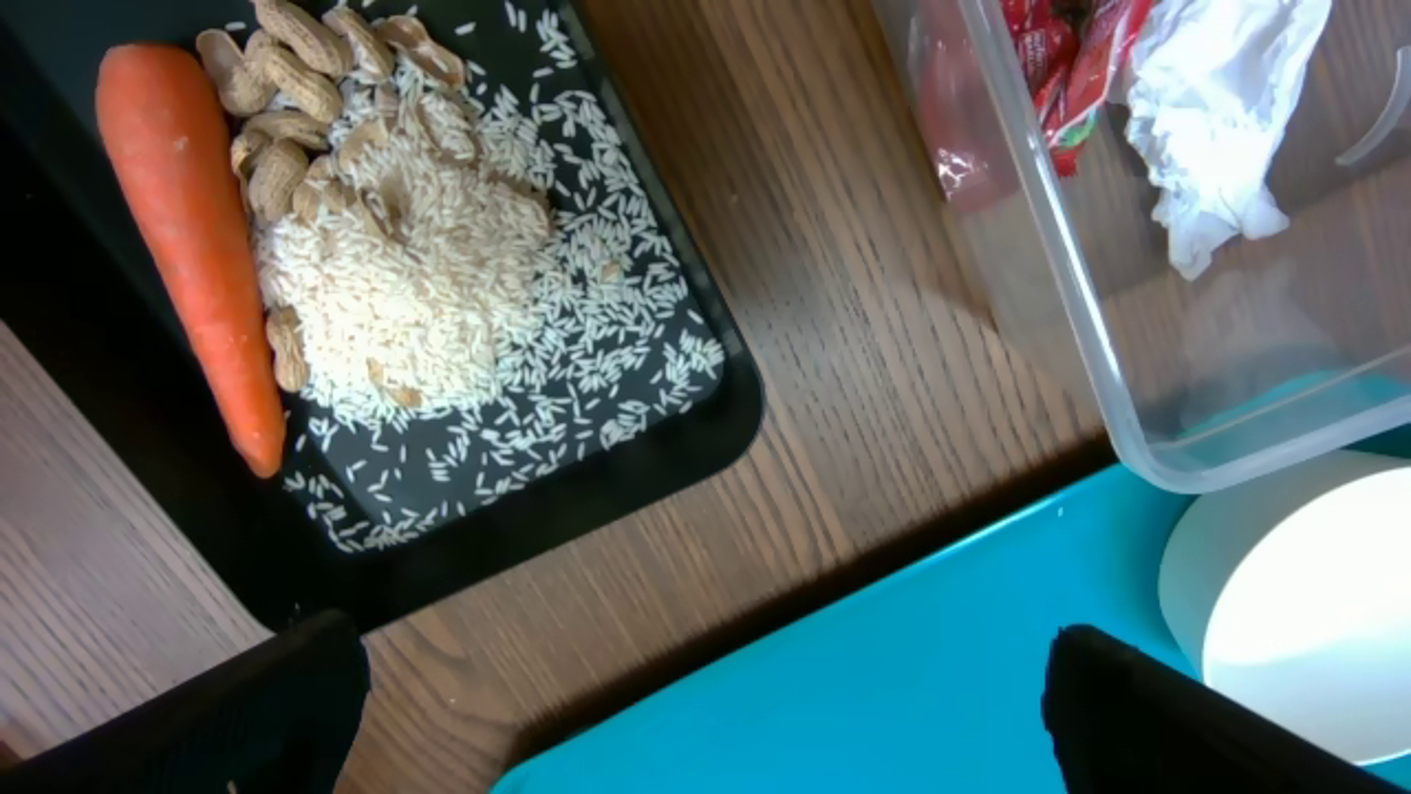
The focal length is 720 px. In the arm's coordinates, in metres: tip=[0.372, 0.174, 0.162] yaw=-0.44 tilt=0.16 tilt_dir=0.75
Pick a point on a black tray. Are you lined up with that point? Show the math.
Black tray: pixel (684, 409)
Going straight down, the gripper lands at: (678, 353)
Error right in the picture ≈ 0.002 m
Error up in the picture ≈ -0.021 m
Picture right, in the arm's axes = (cos(yaw), sin(yaw)) = (cos(-0.44), sin(-0.44)) = (0.905, -0.426)
Picture up, in the arm's axes = (-sin(yaw), cos(yaw)) = (0.426, 0.905)
Move = error right · picture right + error up · picture up = 0.002 · (0.905, -0.426) + (-0.021) · (0.426, 0.905) = (-0.007, -0.020) m
Goal = tip + move = (0.372, 0.174) + (-0.007, -0.020) = (0.365, 0.154) m
Distance to move = √((-0.007)² + (-0.020)²) = 0.021 m
Lined up (within 0.02 m)? 0.021 ≥ 0.02, so no
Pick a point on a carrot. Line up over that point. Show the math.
Carrot: pixel (195, 243)
Going straight down, the gripper lands at: (678, 353)
Error right in the picture ≈ -0.144 m
Error up in the picture ≈ 0.040 m
Picture right, in the arm's axes = (cos(yaw), sin(yaw)) = (cos(-0.44), sin(-0.44)) = (0.905, -0.426)
Picture up, in the arm's axes = (-sin(yaw), cos(yaw)) = (0.426, 0.905)
Move = error right · picture right + error up · picture up = -0.144 · (0.905, -0.426) + 0.040 · (0.426, 0.905) = (-0.113, 0.098) m
Goal = tip + move = (0.372, 0.174) + (-0.113, 0.098) = (0.259, 0.272) m
Distance to move = √((-0.113)² + 0.098²) = 0.150 m
Lined up before the move (within 0.02 m)? 0.150 ≥ 0.02, so no
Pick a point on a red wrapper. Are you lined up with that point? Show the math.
Red wrapper: pixel (1054, 67)
Going straight down, the gripper lands at: (678, 353)
Error right in the picture ≈ 0.110 m
Error up in the picture ≈ 0.092 m
Picture right, in the arm's axes = (cos(yaw), sin(yaw)) = (cos(-0.44), sin(-0.44)) = (0.905, -0.426)
Picture up, in the arm's axes = (-sin(yaw), cos(yaw)) = (0.426, 0.905)
Move = error right · picture right + error up · picture up = 0.110 · (0.905, -0.426) + 0.092 · (0.426, 0.905) = (0.139, 0.036) m
Goal = tip + move = (0.372, 0.174) + (0.139, 0.036) = (0.511, 0.210) m
Distance to move = √(0.139² + 0.036²) = 0.144 m
Lined up (within 0.02 m)? 0.144 ≥ 0.02, so no
